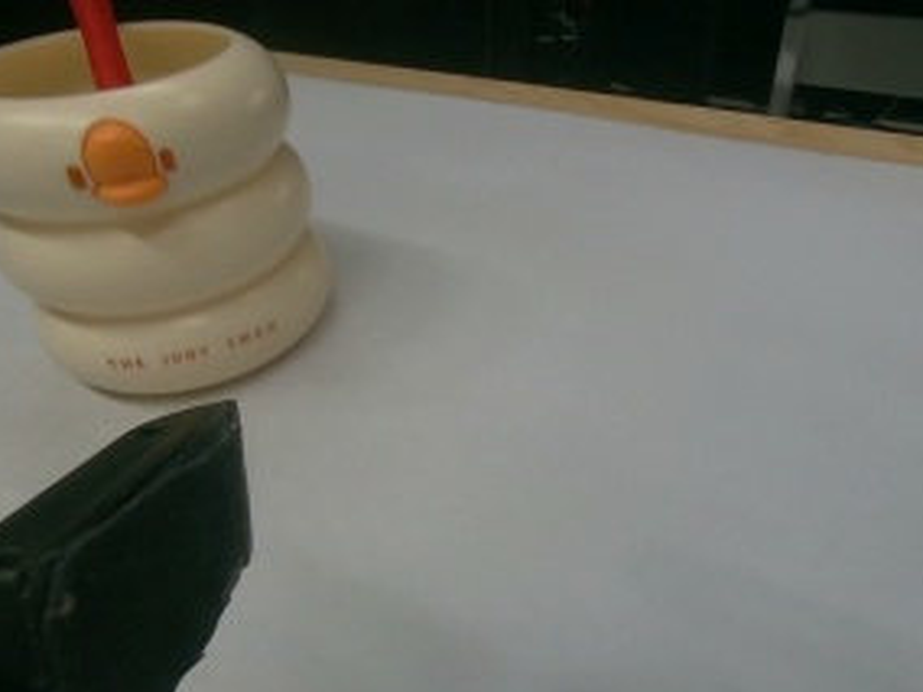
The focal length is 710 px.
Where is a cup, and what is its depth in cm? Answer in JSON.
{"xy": [138, 183], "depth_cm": 18.7}
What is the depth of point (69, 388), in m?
0.248
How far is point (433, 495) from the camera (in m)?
0.204
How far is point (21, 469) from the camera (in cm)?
21.8
